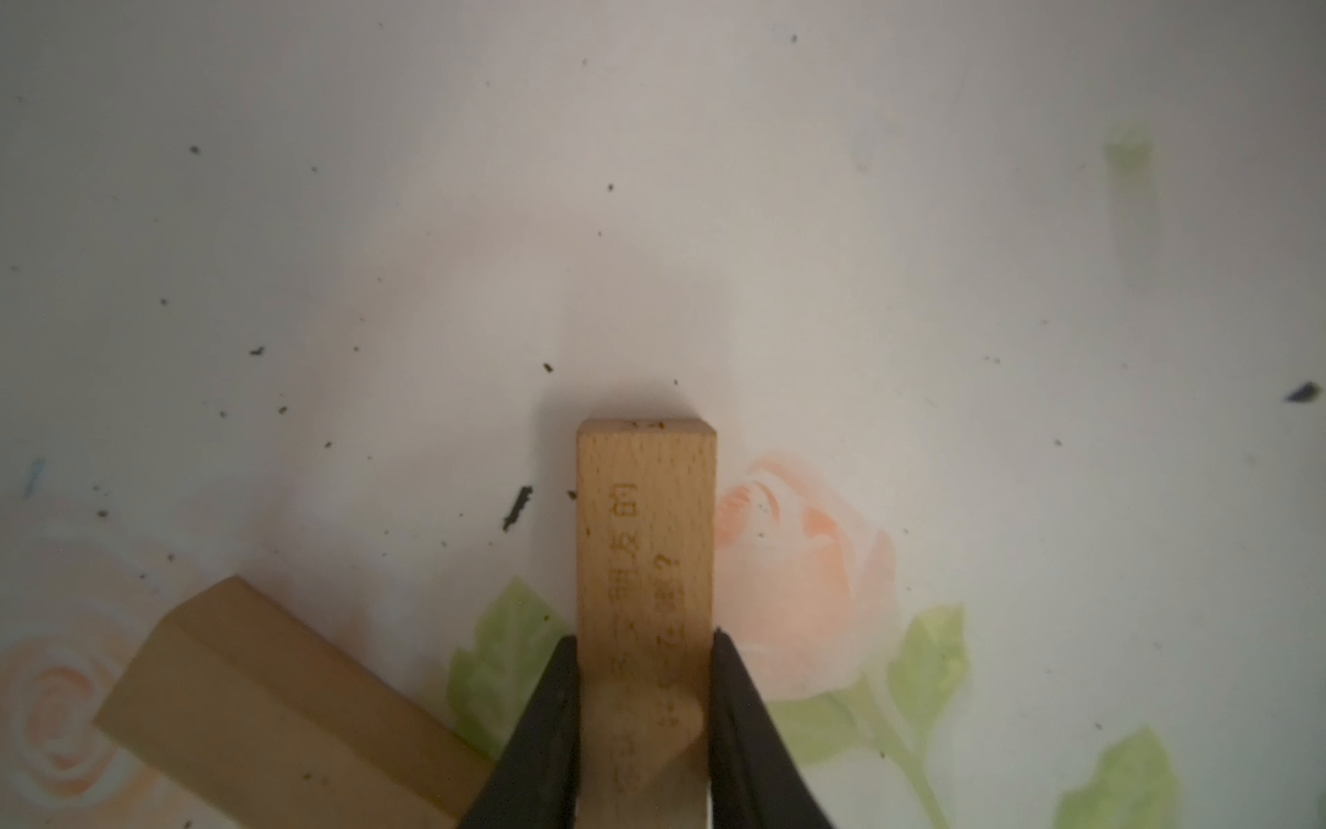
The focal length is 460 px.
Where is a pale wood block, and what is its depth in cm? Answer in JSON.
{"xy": [646, 464], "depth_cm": 8.1}
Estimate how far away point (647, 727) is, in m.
0.082
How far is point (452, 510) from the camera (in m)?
0.095
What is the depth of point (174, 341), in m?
0.090
